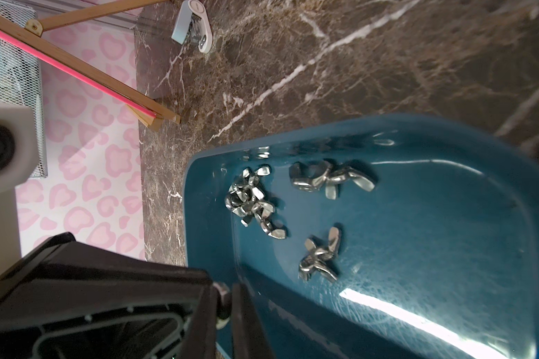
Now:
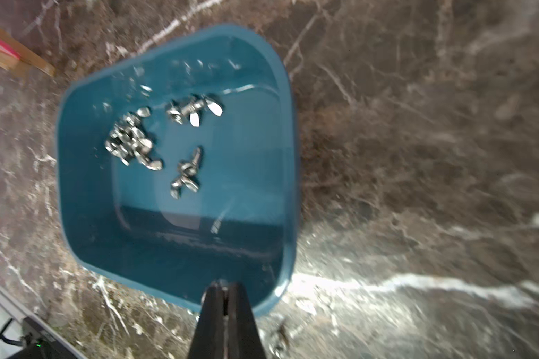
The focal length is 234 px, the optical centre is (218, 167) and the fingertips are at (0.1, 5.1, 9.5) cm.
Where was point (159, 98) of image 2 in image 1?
[281, 159]
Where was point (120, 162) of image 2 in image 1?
[239, 222]
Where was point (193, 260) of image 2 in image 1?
out of view
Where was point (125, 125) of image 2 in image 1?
[243, 182]
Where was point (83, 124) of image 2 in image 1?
[204, 186]
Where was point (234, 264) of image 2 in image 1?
out of view
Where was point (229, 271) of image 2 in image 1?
out of view
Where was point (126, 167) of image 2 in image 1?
[245, 228]
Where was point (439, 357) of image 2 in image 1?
out of view
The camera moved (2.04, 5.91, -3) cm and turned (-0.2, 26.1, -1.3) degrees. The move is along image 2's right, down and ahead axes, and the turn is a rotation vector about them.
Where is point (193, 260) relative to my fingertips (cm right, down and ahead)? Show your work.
In image 1: out of view, so can't triangulate
Depth ≈ 21.0 cm
Right of the camera ≈ -2.3 cm
Down from the camera ≈ 7.8 cm
From the fingertips = (right, down, depth) - fingertips = (-2.3, 7.8, 21.0) - (0.1, 5.1, 9.5) = (-2.4, 2.7, 11.5) cm
Would closing now pinch that exact spot? no
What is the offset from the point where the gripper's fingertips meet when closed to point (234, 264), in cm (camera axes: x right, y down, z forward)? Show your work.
In image 1: out of view, so can't triangulate
Depth ≈ 19.6 cm
Right of the camera ≈ 1.3 cm
Down from the camera ≈ 7.6 cm
From the fingertips = (right, down, depth) - fingertips = (1.3, 7.6, 19.6) - (0.1, 5.1, 9.5) = (1.2, 2.5, 10.1) cm
Would closing now pinch that exact spot? no
